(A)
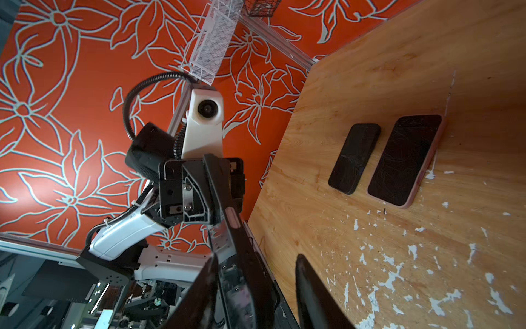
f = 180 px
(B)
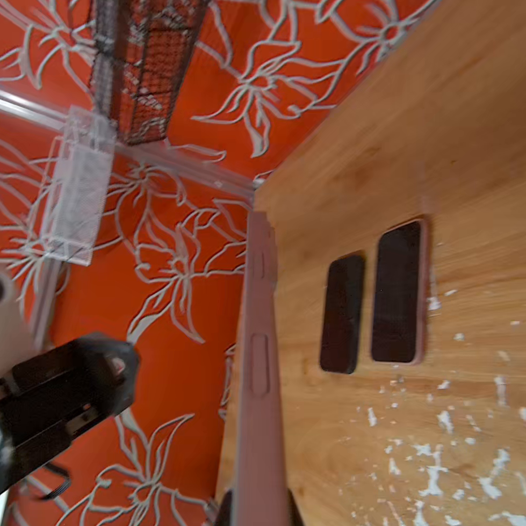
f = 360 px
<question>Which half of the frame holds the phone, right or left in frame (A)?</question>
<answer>right</answer>
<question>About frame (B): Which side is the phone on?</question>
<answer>right</answer>
